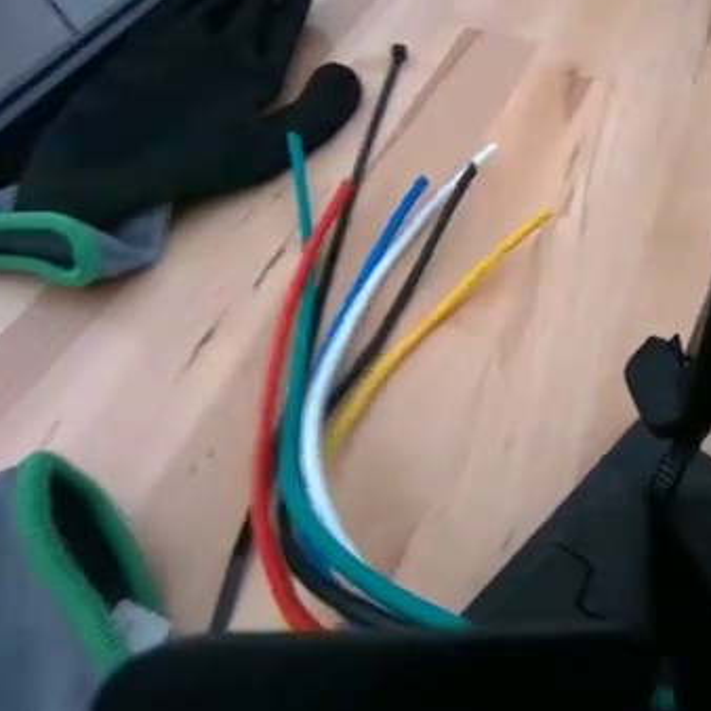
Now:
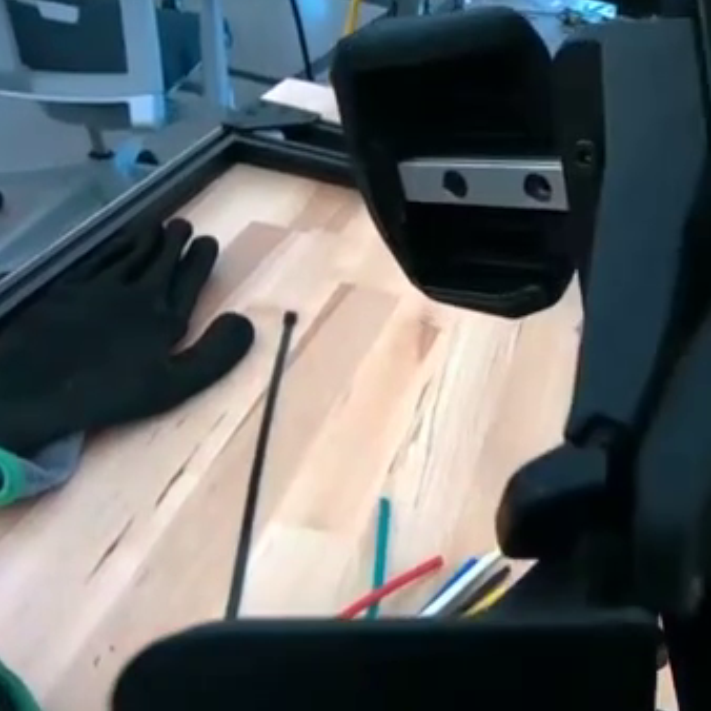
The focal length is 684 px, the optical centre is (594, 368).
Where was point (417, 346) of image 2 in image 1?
[563, 101]
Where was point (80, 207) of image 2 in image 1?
hidden
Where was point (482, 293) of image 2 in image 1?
moved
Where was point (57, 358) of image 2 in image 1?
[135, 119]
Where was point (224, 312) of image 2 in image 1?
[324, 64]
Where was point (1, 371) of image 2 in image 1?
[74, 133]
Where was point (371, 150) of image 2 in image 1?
moved
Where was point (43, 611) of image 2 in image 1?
[133, 408]
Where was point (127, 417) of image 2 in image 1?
[217, 187]
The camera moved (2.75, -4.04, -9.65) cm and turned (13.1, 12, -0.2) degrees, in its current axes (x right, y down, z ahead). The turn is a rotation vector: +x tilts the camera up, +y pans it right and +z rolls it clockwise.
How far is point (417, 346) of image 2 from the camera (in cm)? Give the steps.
Match in image 1: (563, 101)
Lens distortion: small
Corrected for the turn = (563, 101) rotated by (-13.1, -12, 0.2) degrees = (422, 264)
Shift in y = 264 - 346 = -82 px
Pixels from centre = 264 - 368 = -104 px
Depth = (focal length * move down - pixels from centre * move ahead) / shift = (684 * (-4.04) - (-104) * (-9.65)) / (-82) = (-2763.36 - 1003.6) / (-82) = -3766.96 / (-82) = 45.9 cm
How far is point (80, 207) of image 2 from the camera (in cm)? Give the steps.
Match in image 1: hidden, so can't triangulate
Depth by eye ~ 165.8 cm
